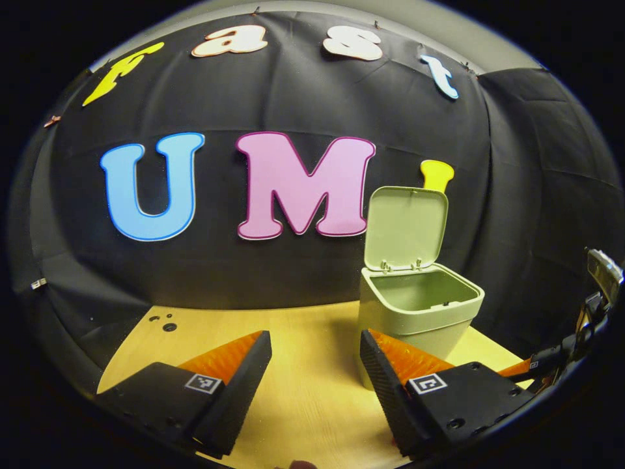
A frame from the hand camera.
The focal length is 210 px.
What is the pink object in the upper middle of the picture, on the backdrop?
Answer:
It is a large letter M.
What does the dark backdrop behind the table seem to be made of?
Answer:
It seems to be made of black fabric.
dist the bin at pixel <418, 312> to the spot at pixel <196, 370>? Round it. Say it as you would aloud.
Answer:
twenty-eight centimetres
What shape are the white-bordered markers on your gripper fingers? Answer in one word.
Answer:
Square
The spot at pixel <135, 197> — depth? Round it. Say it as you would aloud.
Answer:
thirty-nine centimetres
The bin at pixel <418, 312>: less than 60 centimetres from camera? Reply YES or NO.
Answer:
YES
